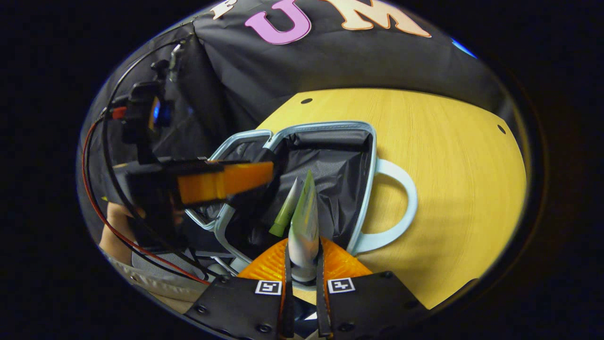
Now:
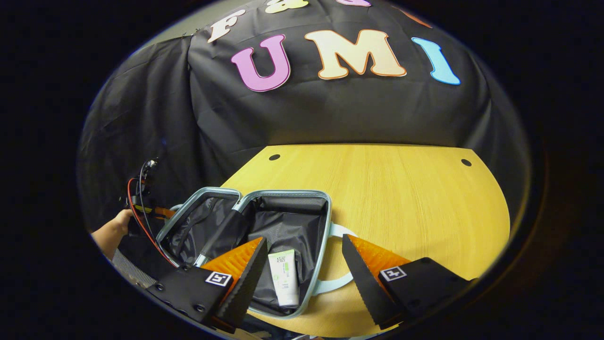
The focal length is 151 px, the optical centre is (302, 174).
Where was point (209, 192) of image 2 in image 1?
[239, 138]
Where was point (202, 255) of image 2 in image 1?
[226, 204]
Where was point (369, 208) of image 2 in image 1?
[414, 149]
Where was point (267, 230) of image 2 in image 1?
[301, 169]
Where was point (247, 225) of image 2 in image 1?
[280, 166]
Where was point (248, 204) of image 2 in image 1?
[281, 142]
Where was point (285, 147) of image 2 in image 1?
[317, 91]
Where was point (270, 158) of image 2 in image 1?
[301, 102]
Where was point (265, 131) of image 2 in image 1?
[293, 79]
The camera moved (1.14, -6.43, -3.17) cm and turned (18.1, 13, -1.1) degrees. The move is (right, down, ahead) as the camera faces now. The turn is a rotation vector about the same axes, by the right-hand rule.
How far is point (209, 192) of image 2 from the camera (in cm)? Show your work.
Same point in image 1: (239, 138)
Lens distortion: too large to triangulate
Estimated depth ~ 43.3 cm
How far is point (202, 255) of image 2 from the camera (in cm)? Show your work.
Same point in image 1: (226, 204)
Lens distortion: too large to triangulate
Estimated depth ~ 22.0 cm
